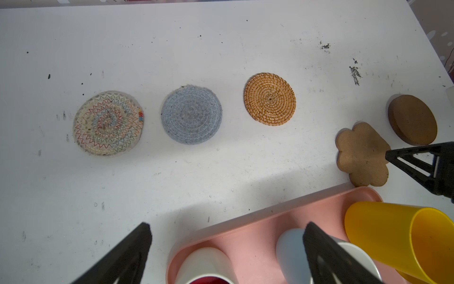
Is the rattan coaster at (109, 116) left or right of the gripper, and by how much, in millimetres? left by 192
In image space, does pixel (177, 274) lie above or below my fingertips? below
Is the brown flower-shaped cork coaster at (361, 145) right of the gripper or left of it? right
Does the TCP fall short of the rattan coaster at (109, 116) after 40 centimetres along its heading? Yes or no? no
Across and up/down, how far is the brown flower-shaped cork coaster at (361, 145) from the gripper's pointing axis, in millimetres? right by 274, down by 68
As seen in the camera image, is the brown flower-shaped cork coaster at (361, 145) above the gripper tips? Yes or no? yes
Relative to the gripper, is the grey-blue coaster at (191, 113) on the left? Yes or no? yes
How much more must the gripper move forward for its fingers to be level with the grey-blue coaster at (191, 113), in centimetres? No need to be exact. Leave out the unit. 21
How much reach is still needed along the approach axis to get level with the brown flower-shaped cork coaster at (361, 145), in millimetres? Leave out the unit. 218
